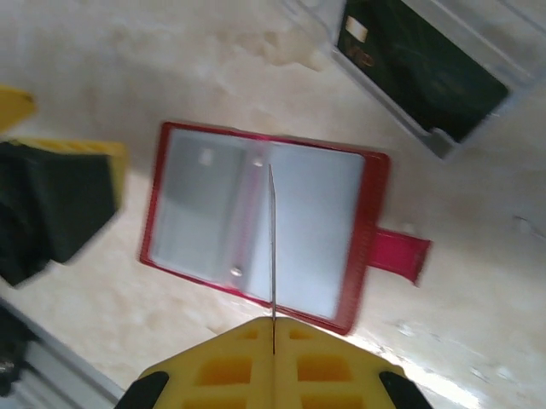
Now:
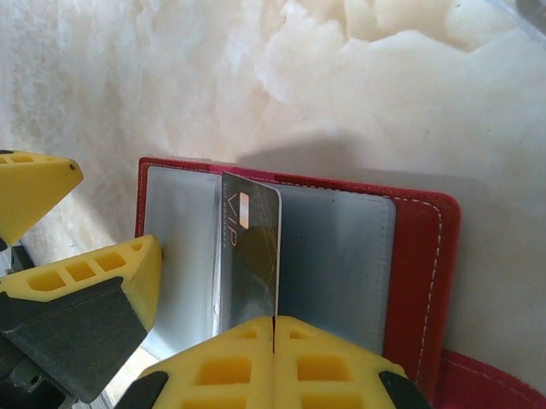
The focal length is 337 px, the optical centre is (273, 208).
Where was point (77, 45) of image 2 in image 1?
[44, 58]
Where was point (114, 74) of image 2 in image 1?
[92, 81]
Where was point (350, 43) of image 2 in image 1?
[270, 67]
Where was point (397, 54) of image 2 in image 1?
[291, 72]
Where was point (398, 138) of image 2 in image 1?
[295, 108]
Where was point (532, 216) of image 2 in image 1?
[346, 133]
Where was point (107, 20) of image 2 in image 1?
[85, 42]
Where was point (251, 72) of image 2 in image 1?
[214, 80]
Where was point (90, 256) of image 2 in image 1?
moved
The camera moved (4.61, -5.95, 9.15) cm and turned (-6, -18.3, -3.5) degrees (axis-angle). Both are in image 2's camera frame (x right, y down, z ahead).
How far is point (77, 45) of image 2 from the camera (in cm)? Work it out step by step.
Same point in image 1: (44, 58)
Lens distortion: small
Corrected for the turn = (44, 58) rotated by (6, 18.3, 3.5) degrees = (179, 29)
Shift in x = 179 - 77 = 102 px
Pixels from centre = 179 - 273 = -94 px
Depth = (focal length · move right - pixels from centre · move ahead) / shift = (337 · 4.61 - (-94) · 9.15) / 102 = (1553.57 - (-860.1)) / 102 = 2413.67 / 102 = 23.7 cm
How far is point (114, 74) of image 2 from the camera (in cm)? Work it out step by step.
Same point in image 1: (92, 81)
Lens distortion: small
Corrected for the turn = (92, 81) rotated by (6, 18.3, 3.5) degrees = (217, 48)
Shift in x = 217 - 114 = 103 px
Pixels from centre = 217 - 273 = -56 px
Depth = (focal length · move right - pixels from centre · move ahead) / shift = (337 · 4.61 - (-56) · 9.15) / 103 = (1553.57 - (-512.4)) / 103 = 2065.97 / 103 = 20.1 cm
